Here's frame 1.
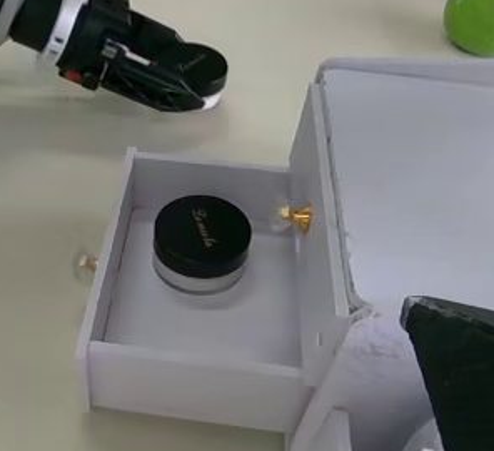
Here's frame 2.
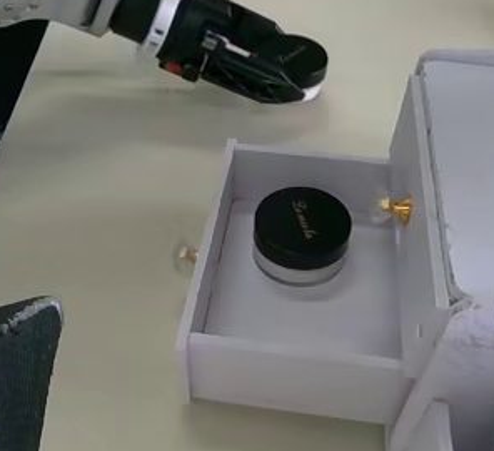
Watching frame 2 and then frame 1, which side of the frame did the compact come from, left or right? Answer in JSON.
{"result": "right"}
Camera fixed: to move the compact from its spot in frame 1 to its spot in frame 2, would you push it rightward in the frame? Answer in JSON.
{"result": "yes"}
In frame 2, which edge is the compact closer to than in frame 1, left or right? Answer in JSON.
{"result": "right"}
